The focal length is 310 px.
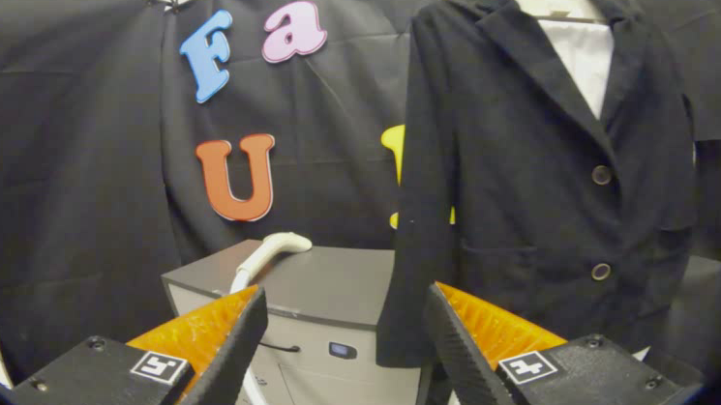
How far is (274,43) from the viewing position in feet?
2.66

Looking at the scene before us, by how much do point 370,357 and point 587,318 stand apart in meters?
0.30

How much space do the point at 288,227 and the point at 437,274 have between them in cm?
67.5

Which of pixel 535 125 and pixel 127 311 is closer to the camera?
pixel 535 125

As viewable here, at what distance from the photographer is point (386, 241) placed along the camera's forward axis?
2.839ft

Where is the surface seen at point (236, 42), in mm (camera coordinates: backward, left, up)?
(-845, 415, 602)

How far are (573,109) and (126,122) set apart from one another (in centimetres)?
118.6

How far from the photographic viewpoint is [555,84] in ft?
0.90

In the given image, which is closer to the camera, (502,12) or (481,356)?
(481,356)

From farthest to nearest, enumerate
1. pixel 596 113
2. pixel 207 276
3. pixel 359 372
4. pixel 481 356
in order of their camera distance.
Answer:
pixel 207 276 > pixel 359 372 > pixel 596 113 > pixel 481 356

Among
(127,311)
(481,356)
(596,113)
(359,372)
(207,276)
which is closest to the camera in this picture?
(481,356)

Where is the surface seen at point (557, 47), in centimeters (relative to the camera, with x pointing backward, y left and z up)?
(-28.2, -25.1, 21.0)

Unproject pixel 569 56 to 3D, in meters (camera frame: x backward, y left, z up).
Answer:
(-0.280, -0.266, 0.197)

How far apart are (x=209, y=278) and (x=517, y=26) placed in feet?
2.25

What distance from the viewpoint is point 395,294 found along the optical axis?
1.214ft

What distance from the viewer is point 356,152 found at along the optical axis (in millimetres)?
826

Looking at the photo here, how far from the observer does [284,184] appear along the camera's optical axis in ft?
3.00

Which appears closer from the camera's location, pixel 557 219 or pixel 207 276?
pixel 557 219

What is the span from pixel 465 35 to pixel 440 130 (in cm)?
14.6

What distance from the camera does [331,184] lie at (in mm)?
877

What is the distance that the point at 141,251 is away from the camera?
0.89m

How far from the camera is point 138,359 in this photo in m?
0.06

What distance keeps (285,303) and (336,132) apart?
55.7 cm
